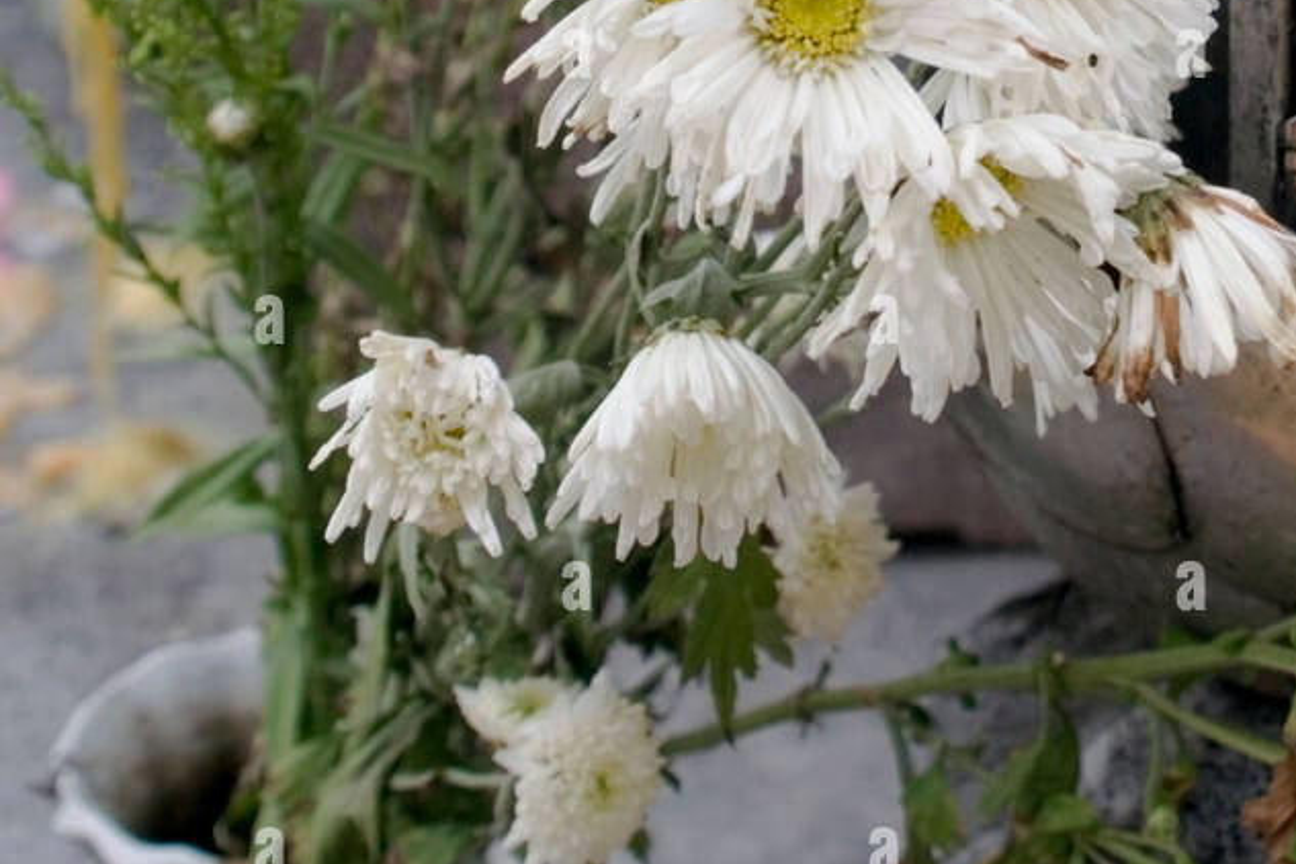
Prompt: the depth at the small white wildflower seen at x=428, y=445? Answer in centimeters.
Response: It's about 69.4 centimeters away.

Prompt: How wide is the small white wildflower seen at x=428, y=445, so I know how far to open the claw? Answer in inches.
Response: I'd say 1.5 inches.

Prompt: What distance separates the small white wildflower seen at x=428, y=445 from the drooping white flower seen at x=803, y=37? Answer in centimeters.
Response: Best guess: 9.0 centimeters.

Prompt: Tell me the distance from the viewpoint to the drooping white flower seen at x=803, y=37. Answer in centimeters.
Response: Roughly 66.4 centimeters.

